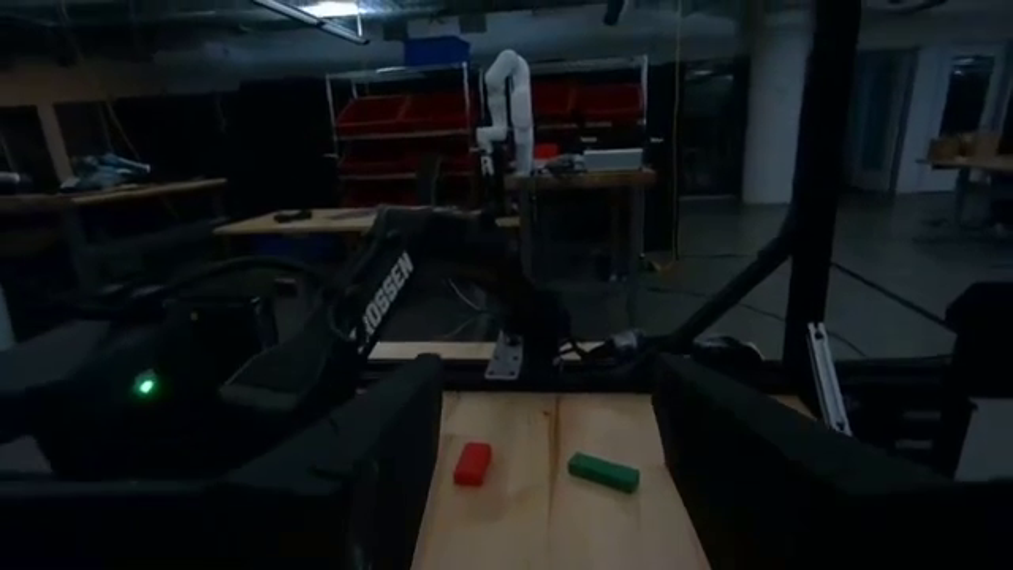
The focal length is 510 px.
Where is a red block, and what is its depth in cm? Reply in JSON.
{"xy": [477, 456], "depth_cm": 59.4}
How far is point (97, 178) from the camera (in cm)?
335.5
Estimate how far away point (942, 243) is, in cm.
451.9
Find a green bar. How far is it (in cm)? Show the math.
Pixel: (589, 467)
Edge pixels: (569, 460), (638, 483)
Size in the image = sqrt((638 - 569)**2 + (483 - 460)**2) = 73 px
Actual size ~ 7.8 cm
Depth = focal length * actual size / size in the image = 510 * 7.8 / 73 = 54.5 cm
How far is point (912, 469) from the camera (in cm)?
6.1
